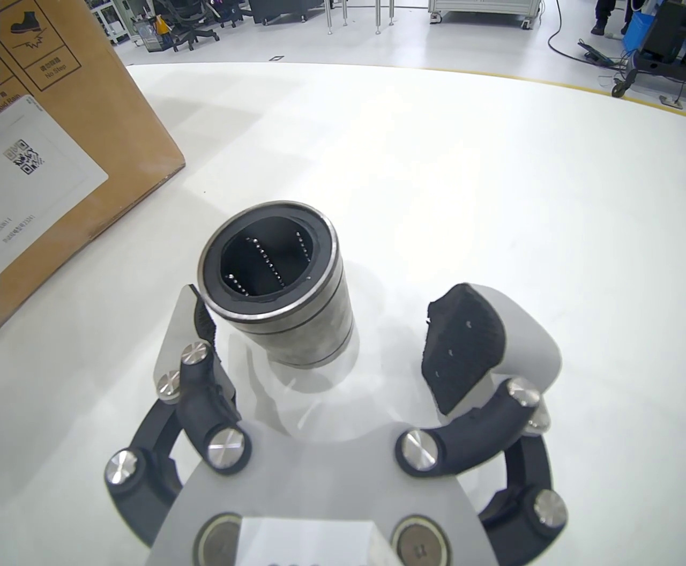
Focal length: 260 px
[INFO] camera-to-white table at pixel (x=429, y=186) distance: 19 centimetres
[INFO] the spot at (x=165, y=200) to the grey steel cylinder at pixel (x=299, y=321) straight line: 23 centimetres
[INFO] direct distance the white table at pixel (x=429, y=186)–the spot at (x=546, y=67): 226 centimetres
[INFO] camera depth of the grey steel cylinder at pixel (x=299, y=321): 9 centimetres
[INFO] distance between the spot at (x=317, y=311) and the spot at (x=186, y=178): 25 centimetres
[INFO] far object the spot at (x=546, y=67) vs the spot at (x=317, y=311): the spot at (x=546, y=67)
